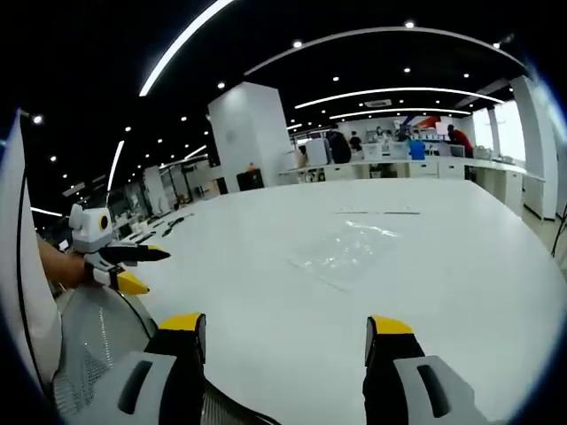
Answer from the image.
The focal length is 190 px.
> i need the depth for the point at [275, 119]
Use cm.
303.2 centimetres
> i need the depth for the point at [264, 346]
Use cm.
20.5 centimetres
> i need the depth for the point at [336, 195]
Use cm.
82.7 centimetres
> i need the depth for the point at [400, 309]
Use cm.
20.2 centimetres
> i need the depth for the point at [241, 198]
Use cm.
128.9 centimetres
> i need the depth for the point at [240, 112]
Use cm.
265.0 centimetres
